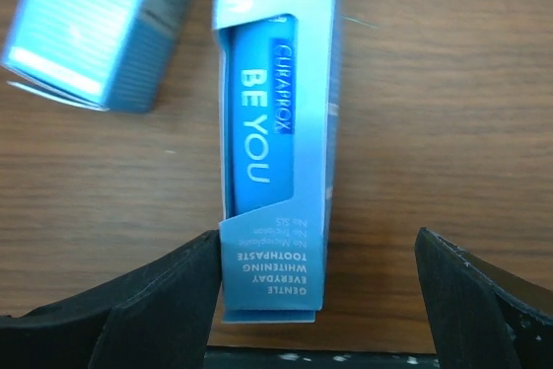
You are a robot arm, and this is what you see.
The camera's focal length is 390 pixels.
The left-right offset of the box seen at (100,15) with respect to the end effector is seven centimetres to the left.
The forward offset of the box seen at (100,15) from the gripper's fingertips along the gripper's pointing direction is four centimetres.
